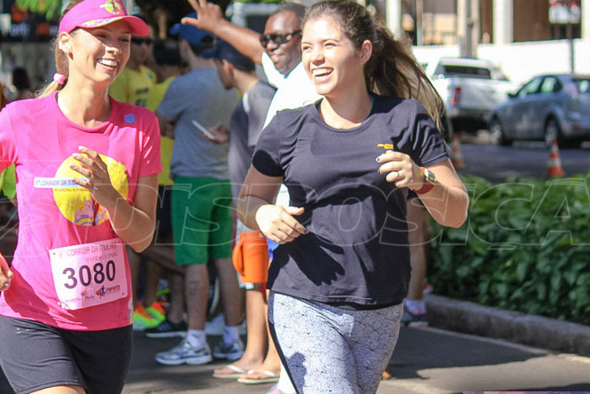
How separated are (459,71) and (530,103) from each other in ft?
17.4

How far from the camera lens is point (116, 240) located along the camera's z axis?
13.0 feet

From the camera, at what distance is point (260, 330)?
7.08 m

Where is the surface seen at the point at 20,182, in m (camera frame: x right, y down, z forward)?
(-0.89, -0.05, 3.89)

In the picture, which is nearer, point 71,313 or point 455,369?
point 71,313

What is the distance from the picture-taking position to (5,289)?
3826mm

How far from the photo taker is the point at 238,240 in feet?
20.1

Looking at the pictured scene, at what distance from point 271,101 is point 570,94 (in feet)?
66.1

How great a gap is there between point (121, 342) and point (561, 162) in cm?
1938

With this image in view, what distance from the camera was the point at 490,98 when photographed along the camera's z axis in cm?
3033

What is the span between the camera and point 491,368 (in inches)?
289

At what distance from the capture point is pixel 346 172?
3.80 meters

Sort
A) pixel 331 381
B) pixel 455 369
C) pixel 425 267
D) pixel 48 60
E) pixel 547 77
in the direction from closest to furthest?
pixel 331 381
pixel 455 369
pixel 425 267
pixel 547 77
pixel 48 60

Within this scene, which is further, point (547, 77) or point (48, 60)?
point (48, 60)

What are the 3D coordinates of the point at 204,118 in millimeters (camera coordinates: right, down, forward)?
(-598, -516, 7879)

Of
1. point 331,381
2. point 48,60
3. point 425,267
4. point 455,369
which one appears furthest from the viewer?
point 48,60

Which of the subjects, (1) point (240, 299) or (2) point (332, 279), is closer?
(2) point (332, 279)

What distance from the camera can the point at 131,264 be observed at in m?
8.63

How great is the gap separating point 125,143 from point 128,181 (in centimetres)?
13

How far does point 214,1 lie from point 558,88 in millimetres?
14189

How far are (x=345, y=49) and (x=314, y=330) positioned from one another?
92 centimetres

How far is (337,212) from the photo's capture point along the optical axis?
12.5ft

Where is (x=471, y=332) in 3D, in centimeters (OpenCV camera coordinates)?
(126, 96, 848)
